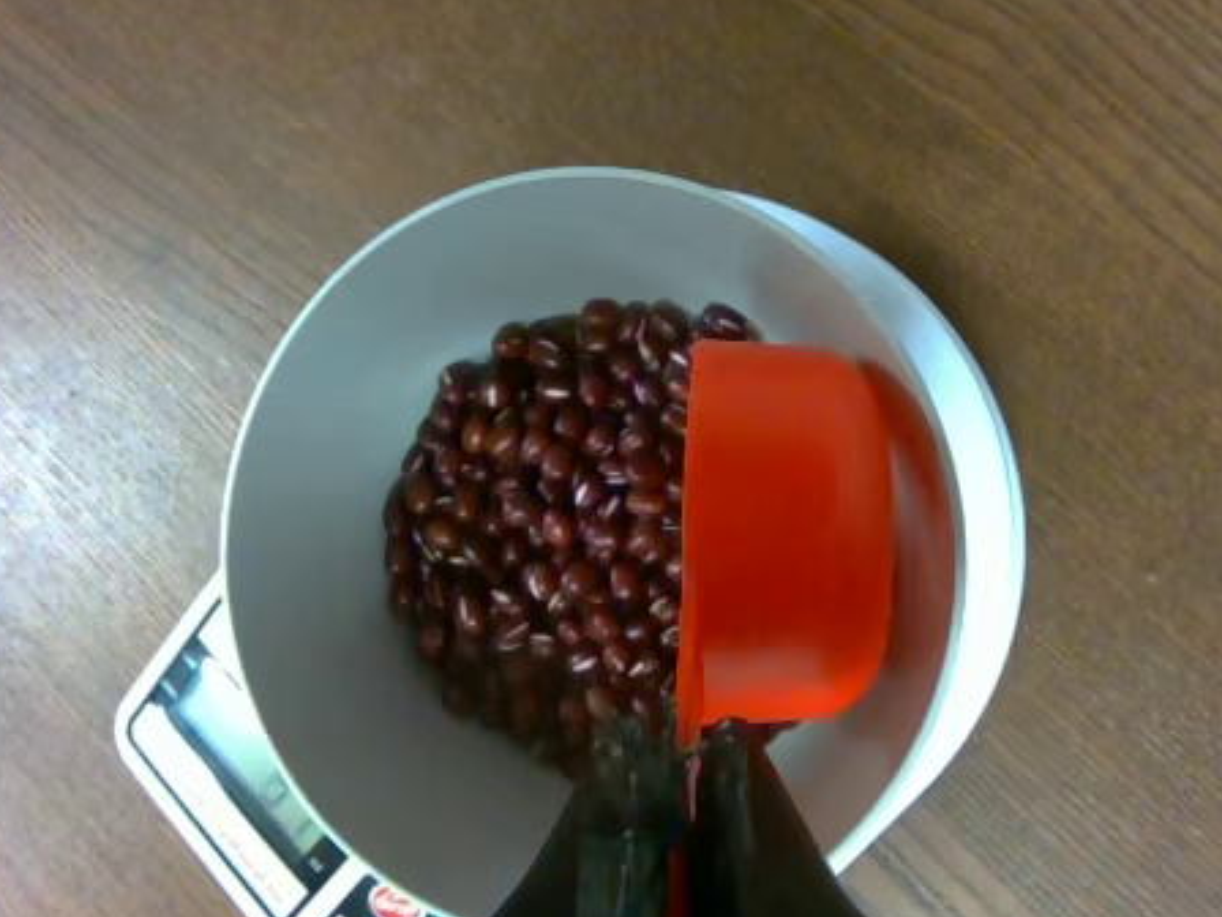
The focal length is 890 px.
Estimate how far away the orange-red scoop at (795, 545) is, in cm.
12.7
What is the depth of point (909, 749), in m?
0.12
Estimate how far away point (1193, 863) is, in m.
0.19
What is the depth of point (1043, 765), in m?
0.20
